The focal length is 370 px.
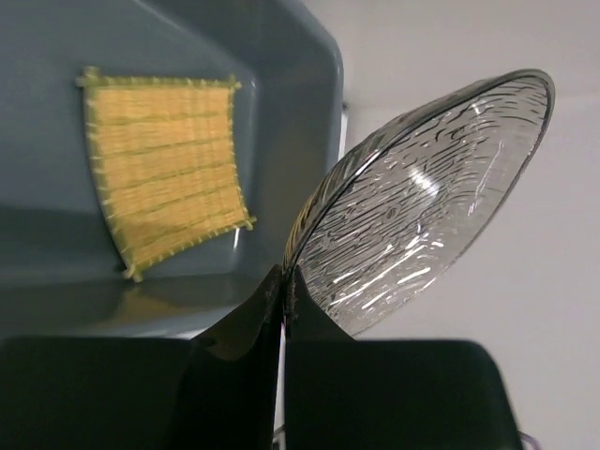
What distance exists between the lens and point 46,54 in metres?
0.329

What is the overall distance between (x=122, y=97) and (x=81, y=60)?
0.157 feet

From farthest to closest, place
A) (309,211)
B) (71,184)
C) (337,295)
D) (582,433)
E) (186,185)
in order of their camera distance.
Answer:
(582,433), (186,185), (71,184), (337,295), (309,211)

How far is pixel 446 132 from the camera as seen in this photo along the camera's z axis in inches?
5.73

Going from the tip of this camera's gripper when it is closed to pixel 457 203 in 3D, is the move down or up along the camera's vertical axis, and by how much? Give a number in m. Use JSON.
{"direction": "up", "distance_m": 0.030}

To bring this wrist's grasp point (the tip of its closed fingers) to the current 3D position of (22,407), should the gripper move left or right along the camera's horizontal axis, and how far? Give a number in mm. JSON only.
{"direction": "left", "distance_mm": 17}

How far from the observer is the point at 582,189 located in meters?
0.662

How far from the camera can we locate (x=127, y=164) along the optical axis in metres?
0.399

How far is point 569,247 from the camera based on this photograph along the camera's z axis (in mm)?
669

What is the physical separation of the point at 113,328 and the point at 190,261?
208 millimetres

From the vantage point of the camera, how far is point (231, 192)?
0.536m

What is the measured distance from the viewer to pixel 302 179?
1.785 feet

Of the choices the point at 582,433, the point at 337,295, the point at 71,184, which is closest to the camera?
the point at 337,295

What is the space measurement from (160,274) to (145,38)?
0.897ft

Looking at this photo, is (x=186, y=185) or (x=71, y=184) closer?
(x=71, y=184)

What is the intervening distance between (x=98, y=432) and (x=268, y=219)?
536mm

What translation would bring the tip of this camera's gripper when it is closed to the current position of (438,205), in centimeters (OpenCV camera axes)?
(7.6, -2.8, 3.7)

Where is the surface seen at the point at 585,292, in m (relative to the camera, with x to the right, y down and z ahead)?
(0.512, 0.114, 0.653)

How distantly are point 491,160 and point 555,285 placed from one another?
64.4 centimetres

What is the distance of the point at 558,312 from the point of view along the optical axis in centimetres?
67.2

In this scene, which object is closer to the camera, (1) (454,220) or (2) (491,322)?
(1) (454,220)

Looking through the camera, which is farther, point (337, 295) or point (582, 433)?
point (582, 433)

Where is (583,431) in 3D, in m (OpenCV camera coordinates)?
(0.501, 0.359, 0.645)

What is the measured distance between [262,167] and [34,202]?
0.309 m

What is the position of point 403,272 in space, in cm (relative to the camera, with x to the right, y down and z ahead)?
(5.7, 2.4, 20.4)

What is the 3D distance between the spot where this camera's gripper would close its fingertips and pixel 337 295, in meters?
0.044

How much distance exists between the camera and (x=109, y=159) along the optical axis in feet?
1.249
